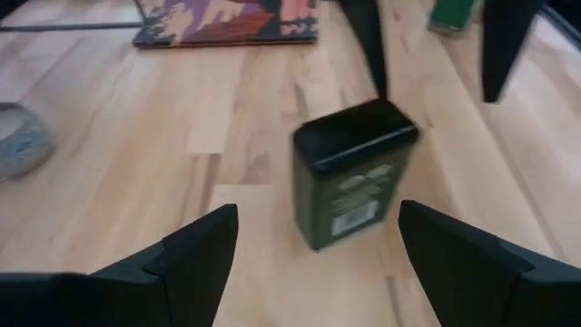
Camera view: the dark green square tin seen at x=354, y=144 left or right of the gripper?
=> right
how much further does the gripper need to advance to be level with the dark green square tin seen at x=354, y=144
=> around 2.9 centimetres
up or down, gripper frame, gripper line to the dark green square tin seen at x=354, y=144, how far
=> 2.0 centimetres up
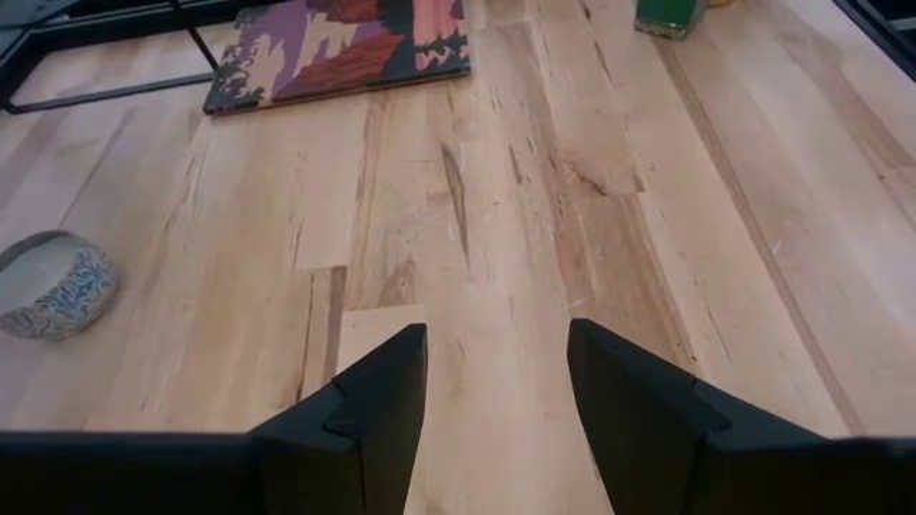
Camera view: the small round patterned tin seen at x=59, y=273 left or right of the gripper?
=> left
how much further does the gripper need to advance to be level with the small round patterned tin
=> around 13.6 centimetres
